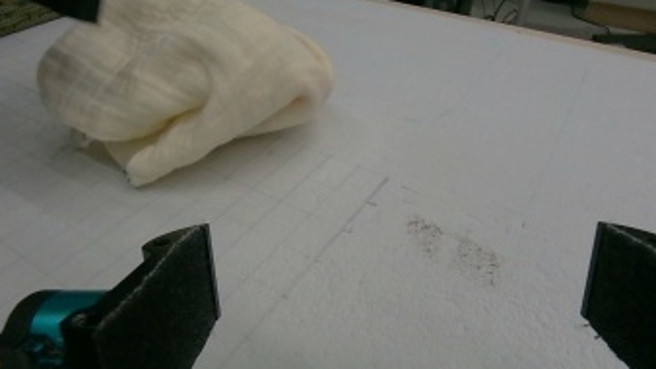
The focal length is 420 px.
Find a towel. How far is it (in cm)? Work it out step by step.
Location: (171, 78)
Opposite edges: (59, 115), (285, 27)
Span in pixels = sqrt((285 - 59)^2 + (115 - 27)^2) = 243 px
Physical span ≈ 12.6 cm
Depth = focal length * physical span / span in pixels = 420 * 12.6 / 243 = 21.8 cm
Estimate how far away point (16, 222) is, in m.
0.213
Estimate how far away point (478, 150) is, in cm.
26.0
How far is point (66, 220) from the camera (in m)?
0.215
